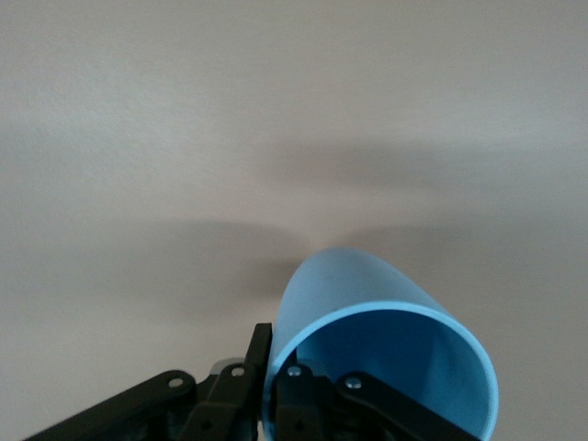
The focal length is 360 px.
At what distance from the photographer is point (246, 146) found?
0.249m

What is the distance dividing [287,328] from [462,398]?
71 millimetres

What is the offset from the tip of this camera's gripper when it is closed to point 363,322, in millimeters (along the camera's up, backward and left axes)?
(4, -48, -50)

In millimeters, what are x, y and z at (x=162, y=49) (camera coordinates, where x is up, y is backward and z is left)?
(115, -233, 89)

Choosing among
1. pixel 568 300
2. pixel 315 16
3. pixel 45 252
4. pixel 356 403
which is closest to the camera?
pixel 356 403

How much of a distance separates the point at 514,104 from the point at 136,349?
13.22 inches

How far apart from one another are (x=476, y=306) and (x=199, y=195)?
232 millimetres

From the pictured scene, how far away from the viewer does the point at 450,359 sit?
143 millimetres

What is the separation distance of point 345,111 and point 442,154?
0.254ft

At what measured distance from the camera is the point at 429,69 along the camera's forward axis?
9.64 inches

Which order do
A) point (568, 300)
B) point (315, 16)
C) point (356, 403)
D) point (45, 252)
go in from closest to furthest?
point (356, 403)
point (315, 16)
point (45, 252)
point (568, 300)

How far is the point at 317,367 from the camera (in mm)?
128

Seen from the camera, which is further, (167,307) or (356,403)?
(167,307)

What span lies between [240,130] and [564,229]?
259 mm

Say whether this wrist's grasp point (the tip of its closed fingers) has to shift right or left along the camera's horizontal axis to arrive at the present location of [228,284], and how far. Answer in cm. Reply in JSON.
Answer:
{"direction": "left", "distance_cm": 4.1}

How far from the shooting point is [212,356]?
280 mm

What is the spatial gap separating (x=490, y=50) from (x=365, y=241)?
0.521 feet

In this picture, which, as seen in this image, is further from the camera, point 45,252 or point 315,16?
point 45,252

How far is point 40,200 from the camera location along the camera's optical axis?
0.813 feet

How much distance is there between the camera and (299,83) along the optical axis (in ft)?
0.794

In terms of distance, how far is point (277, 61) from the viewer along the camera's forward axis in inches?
9.38

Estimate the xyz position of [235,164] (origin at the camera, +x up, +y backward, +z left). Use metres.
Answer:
(0.042, -0.251, 0.043)

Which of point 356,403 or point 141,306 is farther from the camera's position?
point 141,306

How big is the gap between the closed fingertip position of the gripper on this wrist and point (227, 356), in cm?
13.2

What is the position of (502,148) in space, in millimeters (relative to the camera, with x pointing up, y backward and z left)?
(56, -259, -150)

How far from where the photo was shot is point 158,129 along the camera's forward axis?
9.56 inches

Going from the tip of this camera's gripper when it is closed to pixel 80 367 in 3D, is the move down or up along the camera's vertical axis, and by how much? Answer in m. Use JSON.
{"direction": "down", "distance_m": 0.049}
